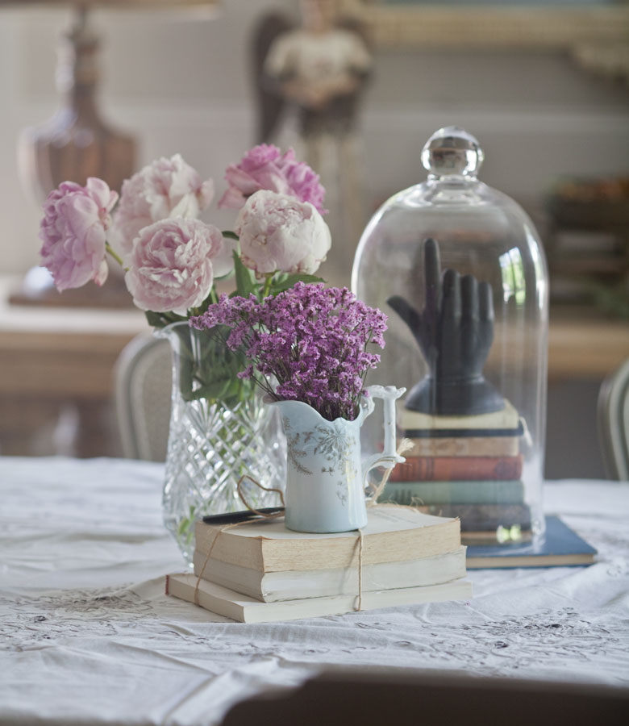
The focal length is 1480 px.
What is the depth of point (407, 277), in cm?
139.1
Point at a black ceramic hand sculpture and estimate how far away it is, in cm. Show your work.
Location: (451, 341)
Opposite edges: (434, 239), (460, 414)
Size in pixels = √((460 - 434)² + (414 - 239)²) = 177 px
True size ≈ 16.1 cm
Distance = focal length · true size / size in pixels = 1480 · 16.1 / 177 = 134.6 cm
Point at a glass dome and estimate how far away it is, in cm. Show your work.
Location: (461, 343)
Opposite edges: (439, 130), (487, 543)
Size in pixels = √((487 - 439)² + (543 - 130)²) = 416 px
True size ≈ 38.8 cm
Distance = focal length · true size / size in pixels = 1480 · 38.8 / 416 = 138.0 cm
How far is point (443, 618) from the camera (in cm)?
116.2
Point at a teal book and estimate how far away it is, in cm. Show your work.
Location: (455, 492)
Opposite edges: (381, 495), (522, 492)
Size in pixels = √((522 - 381)² + (495 - 492)²) = 141 px
True size ≈ 12.9 cm
Distance = focal length · true size / size in pixels = 1480 · 12.9 / 141 = 135.4 cm
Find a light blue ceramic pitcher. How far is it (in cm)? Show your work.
Location: (331, 463)
Opposite edges: (304, 531), (372, 385)
Size in pixels = √((372 - 304)² + (531 - 385)²) = 161 px
True size ≈ 12.7 cm
Distance = focal length · true size / size in pixels = 1480 · 12.7 / 161 = 116.7 cm
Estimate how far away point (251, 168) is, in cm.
127.4
